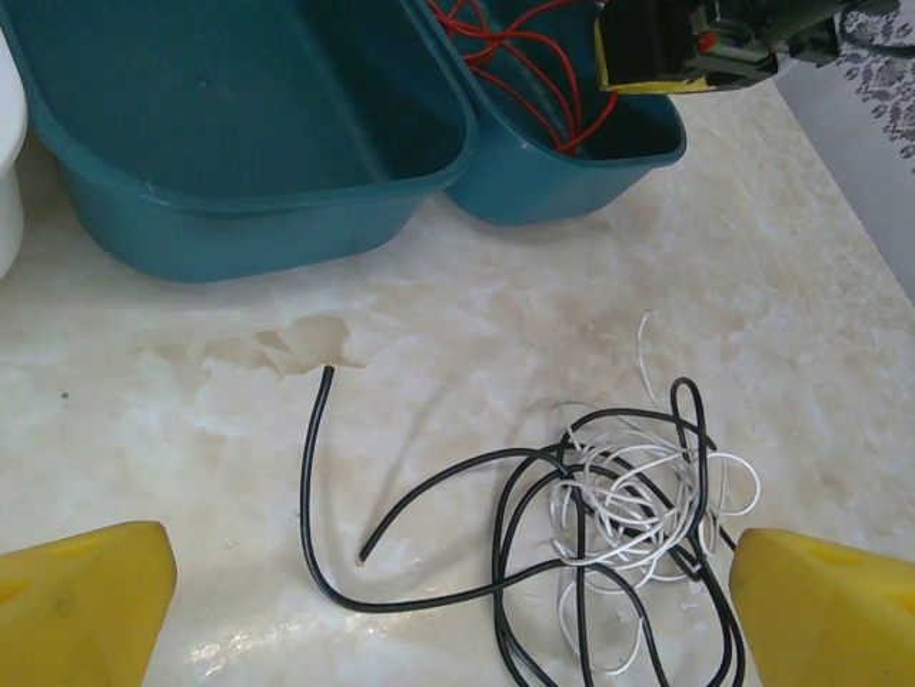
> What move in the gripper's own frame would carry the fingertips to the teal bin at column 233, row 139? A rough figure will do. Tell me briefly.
Travel 4 inches left, 2 inches up and 8 inches forward.
